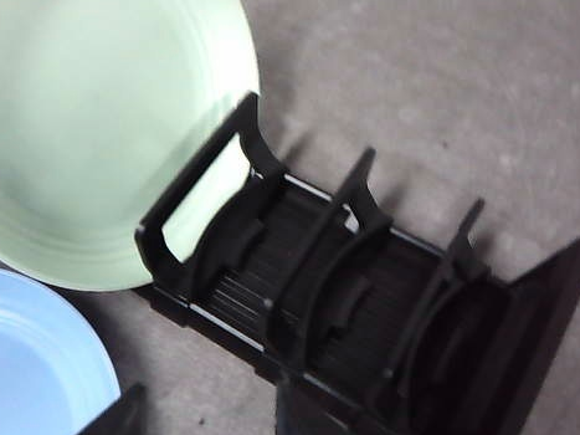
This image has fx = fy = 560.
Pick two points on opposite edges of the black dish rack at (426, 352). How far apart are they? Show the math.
Actual size ≈ 18.1 cm
Opposite edges: (155, 203), (546, 374)
Size in pixels = √((546 - 155)² + (374 - 203)²) = 427 px
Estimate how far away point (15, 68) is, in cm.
26.9
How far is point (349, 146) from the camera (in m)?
0.373
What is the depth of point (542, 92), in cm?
38.7
